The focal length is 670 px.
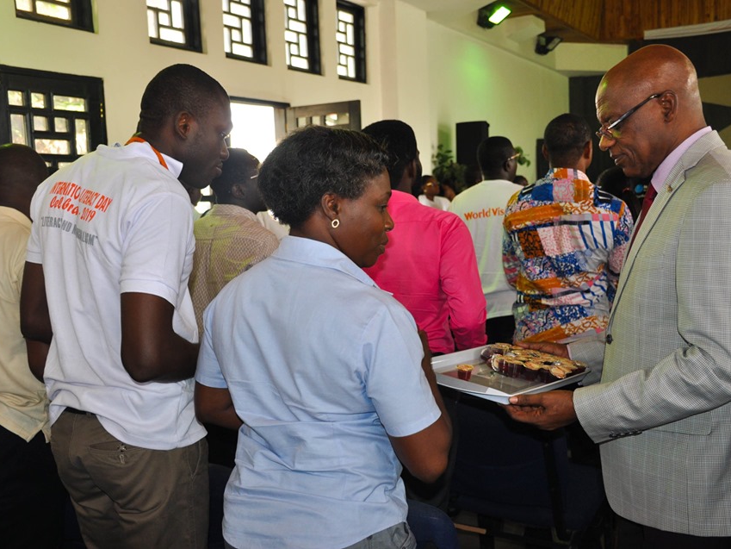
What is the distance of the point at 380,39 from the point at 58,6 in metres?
4.26

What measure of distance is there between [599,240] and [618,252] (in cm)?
8

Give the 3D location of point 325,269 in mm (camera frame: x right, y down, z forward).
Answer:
(-68, -9, 1154)

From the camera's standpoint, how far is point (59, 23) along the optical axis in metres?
5.03

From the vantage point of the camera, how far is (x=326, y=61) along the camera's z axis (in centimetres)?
765

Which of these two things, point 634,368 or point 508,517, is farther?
point 508,517

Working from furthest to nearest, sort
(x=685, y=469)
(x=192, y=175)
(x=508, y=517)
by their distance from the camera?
(x=508, y=517), (x=192, y=175), (x=685, y=469)

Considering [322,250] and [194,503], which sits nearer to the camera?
[322,250]

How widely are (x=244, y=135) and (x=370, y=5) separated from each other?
8.60 feet

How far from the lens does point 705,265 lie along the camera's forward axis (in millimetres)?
1231

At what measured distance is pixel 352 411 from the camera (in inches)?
44.8

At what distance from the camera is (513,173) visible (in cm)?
389

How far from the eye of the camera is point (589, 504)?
204 cm

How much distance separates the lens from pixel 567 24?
380 inches

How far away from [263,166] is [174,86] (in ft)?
1.72

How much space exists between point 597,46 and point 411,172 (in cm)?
1096

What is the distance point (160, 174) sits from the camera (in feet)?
4.86

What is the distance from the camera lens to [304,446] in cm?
115

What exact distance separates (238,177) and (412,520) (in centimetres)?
144

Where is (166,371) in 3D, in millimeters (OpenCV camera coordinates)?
(-421, 204, 1419)

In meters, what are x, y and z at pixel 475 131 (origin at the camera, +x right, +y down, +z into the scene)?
(1.52, -1.97, 9.17)

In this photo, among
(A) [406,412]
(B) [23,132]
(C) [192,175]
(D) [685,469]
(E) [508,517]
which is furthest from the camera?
(B) [23,132]
